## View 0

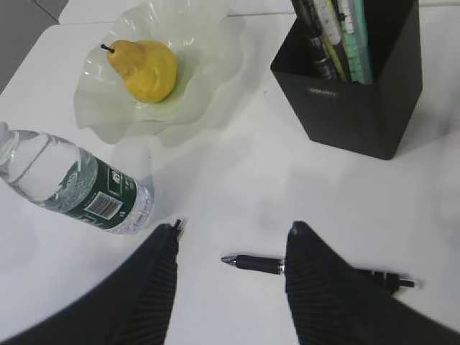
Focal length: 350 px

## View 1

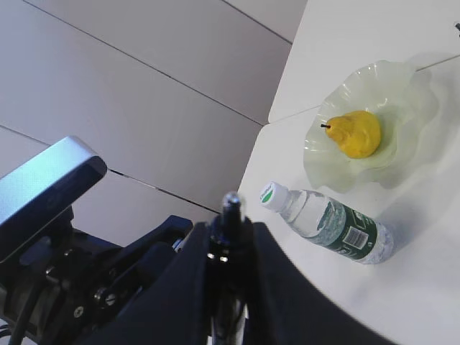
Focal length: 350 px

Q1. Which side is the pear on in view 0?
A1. left

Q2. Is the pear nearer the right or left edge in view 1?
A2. right

